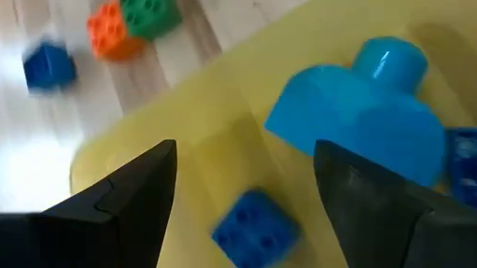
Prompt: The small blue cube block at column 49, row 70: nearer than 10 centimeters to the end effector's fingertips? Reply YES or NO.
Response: NO.

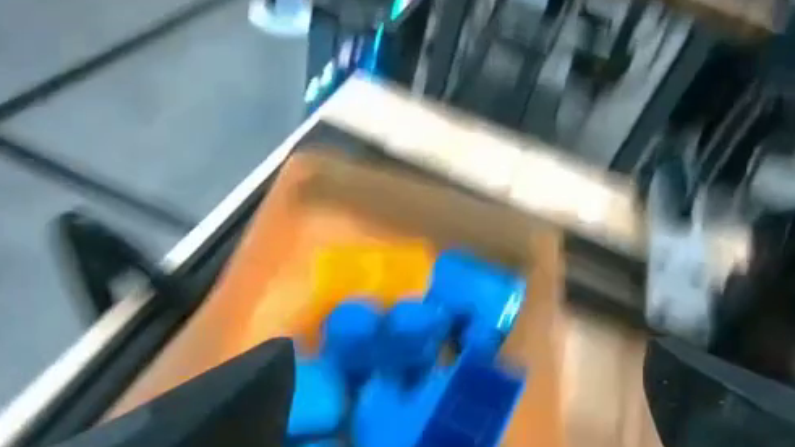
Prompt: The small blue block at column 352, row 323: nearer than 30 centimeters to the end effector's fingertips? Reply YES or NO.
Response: YES.

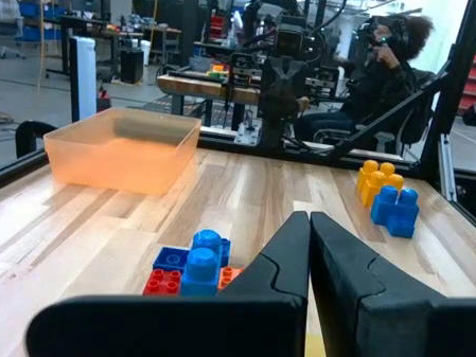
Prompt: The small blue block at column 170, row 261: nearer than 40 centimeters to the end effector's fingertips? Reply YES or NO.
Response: YES.

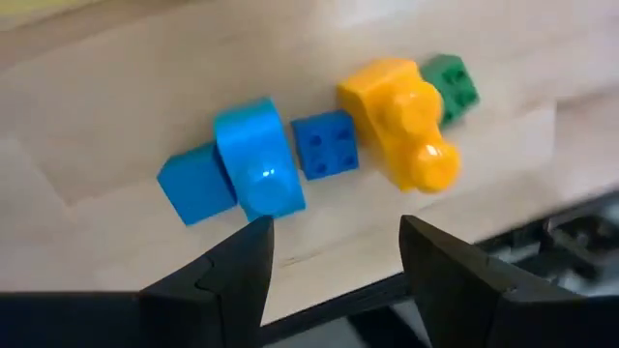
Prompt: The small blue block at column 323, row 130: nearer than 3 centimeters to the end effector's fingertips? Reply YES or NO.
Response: NO.

